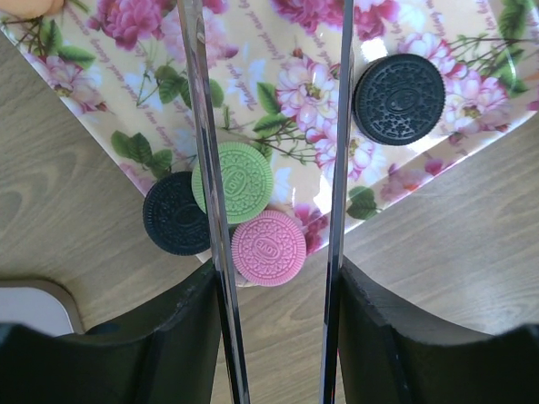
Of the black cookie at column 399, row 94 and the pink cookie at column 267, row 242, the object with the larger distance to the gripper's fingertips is the black cookie.
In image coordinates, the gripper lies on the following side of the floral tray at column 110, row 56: right.
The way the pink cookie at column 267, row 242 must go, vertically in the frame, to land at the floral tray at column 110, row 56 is up.
